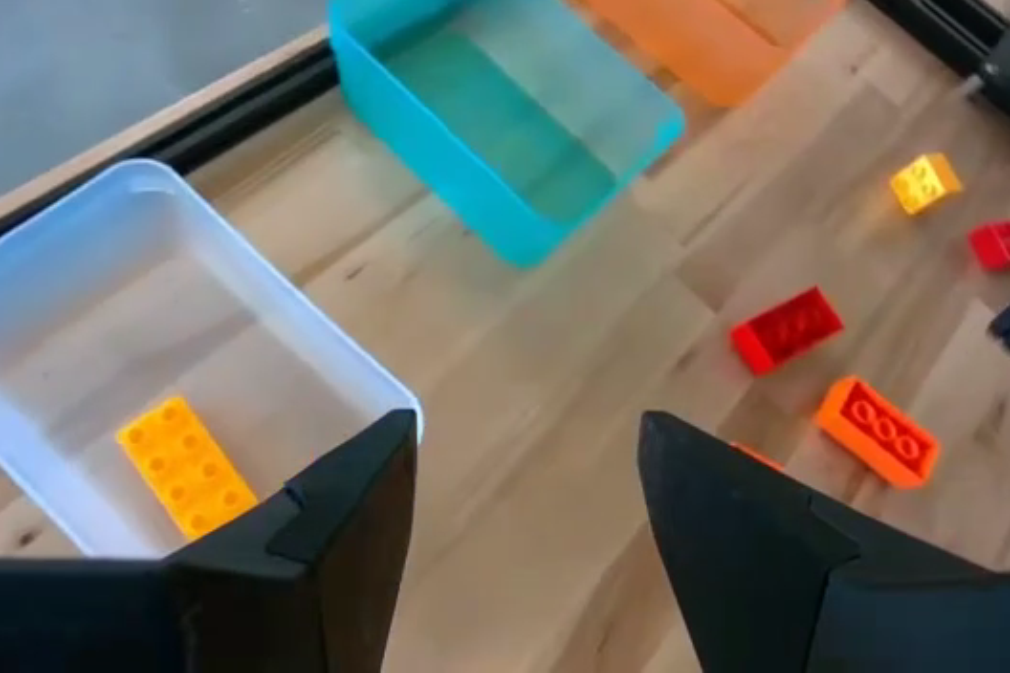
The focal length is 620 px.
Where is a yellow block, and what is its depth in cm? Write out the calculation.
Position in the image: (926, 182)
Opposite edges: (913, 162), (935, 202)
Apparent size = sqrt((935 - 913)^2 + (202 - 162)^2) = 46 px
Physical size ≈ 3.5 cm
Depth = focal length * physical size / apparent size = 620 * 3.5 / 46 = 47.2 cm
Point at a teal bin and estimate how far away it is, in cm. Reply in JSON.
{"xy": [513, 109], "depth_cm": 42.3}
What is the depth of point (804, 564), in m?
0.063
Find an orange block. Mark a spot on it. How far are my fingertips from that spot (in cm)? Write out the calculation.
Where the fingertips would meet: pixel (539, 442), depth ≈ 11.0 cm
Orange block: pixel (857, 417), depth ≈ 36.5 cm
Ahead = object depth - fingertip depth = 36.5 - 11.0 = 25.5 cm
Right of the fingertips ≈ 21.3 cm
Down from the fingertips ≈ 3.0 cm
Straight-line distance = sqrt(ahead^2 + right^2 + down^2) = sqrt(25.5^2 + 21.3^2 + 3.0^2) = 33.4 cm
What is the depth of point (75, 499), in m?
0.283
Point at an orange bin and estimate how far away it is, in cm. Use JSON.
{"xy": [722, 33], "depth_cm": 41.9}
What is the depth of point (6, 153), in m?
1.217
